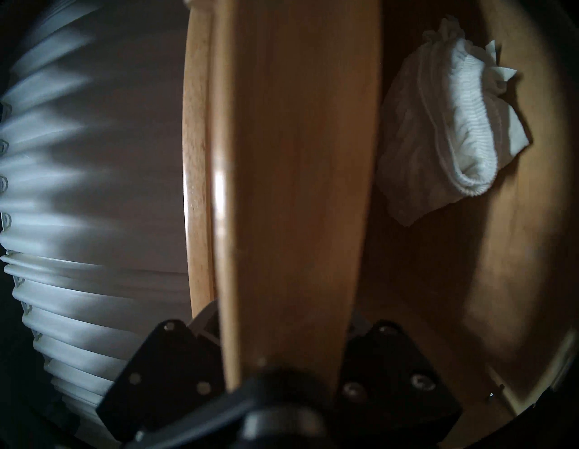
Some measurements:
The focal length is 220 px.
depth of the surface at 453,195 148 mm.
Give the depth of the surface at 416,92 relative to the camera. 144 mm.
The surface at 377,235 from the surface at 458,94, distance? 228 mm.
